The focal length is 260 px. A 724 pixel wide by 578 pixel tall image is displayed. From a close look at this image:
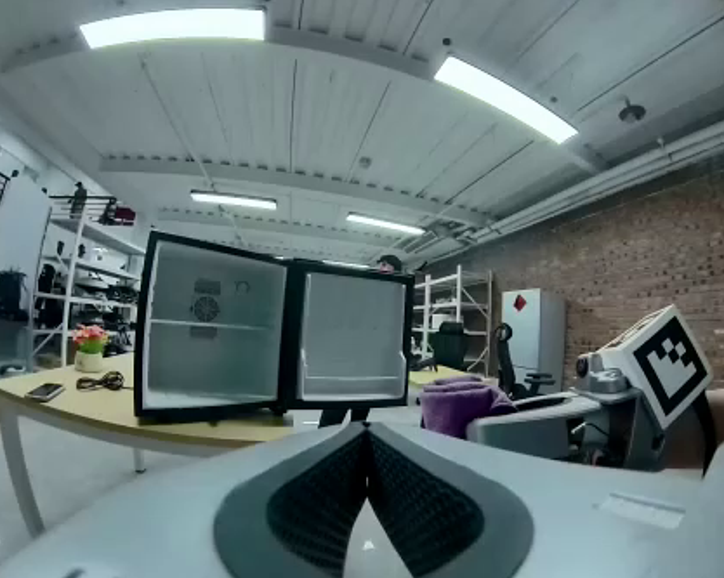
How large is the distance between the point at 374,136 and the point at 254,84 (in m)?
1.181

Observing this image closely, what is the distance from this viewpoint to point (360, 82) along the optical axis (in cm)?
172.9

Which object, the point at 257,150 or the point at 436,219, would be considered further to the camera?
the point at 436,219

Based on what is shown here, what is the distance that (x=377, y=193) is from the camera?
11.142 feet

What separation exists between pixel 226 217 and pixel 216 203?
1.495 ft

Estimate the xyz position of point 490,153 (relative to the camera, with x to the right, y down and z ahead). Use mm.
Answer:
(1319, -1409, 2390)

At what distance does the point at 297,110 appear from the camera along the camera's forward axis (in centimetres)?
204.9

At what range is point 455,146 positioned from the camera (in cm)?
237.8

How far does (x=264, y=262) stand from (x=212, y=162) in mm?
2981

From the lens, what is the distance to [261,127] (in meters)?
2.263

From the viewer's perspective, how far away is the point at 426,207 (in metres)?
3.565

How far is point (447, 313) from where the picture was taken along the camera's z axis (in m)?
4.026

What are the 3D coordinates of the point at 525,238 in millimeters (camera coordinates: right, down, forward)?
(2253, -712, 3261)

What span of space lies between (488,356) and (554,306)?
143.6cm

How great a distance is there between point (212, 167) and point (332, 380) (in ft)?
10.684

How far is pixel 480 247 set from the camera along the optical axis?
4126 mm

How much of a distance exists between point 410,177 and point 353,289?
8.870 feet

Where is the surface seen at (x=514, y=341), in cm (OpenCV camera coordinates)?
(166.0, 55.9, 257.6)

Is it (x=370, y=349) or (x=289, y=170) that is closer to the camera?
(x=370, y=349)

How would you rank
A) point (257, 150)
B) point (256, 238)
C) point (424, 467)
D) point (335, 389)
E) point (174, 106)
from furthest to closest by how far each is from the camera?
point (256, 238) > point (257, 150) > point (174, 106) > point (335, 389) > point (424, 467)

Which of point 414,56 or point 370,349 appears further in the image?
point 414,56

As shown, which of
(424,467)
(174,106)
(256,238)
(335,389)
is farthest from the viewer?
(256,238)

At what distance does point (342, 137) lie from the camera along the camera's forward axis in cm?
242.7
